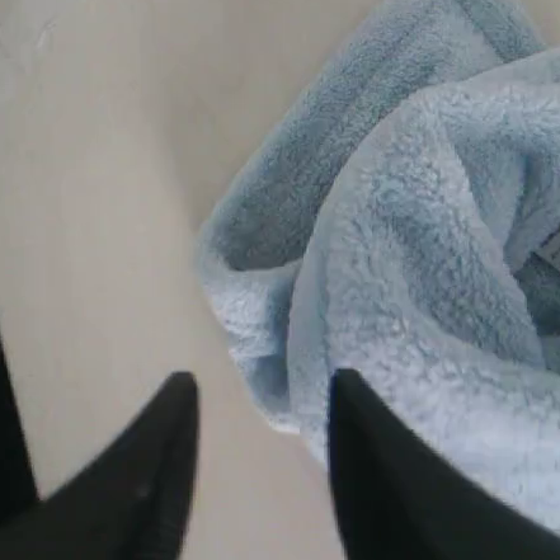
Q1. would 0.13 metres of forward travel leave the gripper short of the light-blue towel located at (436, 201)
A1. No

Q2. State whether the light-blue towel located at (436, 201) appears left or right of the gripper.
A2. Right

